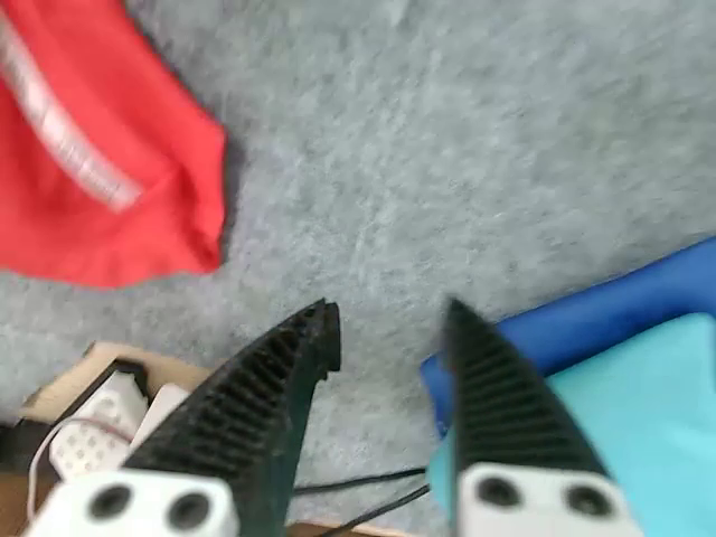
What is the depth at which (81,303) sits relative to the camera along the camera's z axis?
0.242 meters

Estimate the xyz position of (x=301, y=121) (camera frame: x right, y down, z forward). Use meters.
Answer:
(-0.021, -0.057, 0.207)

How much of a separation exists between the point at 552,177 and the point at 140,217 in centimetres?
17.8

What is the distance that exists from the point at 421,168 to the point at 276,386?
0.137 metres

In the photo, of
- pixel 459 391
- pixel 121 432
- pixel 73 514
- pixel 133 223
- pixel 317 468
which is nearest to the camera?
pixel 73 514

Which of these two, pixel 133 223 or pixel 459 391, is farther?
pixel 133 223

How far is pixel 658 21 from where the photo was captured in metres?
0.191

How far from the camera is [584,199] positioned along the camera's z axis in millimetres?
221

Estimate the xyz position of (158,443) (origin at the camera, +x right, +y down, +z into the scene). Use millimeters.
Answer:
(-33, 31, 87)

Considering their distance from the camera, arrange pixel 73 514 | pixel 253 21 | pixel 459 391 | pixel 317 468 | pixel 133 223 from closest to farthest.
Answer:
pixel 73 514
pixel 459 391
pixel 253 21
pixel 133 223
pixel 317 468

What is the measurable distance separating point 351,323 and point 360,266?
0.031 meters

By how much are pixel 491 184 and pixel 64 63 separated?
17.9 centimetres

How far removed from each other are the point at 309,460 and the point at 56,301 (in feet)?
0.499

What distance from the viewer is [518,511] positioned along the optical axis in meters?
0.071

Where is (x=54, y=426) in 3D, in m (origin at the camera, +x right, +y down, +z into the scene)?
(-0.157, 0.088, 0.269)

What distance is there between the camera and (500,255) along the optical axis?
0.759 ft

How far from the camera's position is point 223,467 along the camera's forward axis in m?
0.083

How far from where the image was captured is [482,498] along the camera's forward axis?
7.5 cm

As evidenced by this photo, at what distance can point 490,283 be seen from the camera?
23.7 cm

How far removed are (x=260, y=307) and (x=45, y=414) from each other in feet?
0.448

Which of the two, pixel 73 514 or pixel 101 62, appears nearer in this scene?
pixel 73 514

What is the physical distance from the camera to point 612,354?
223mm
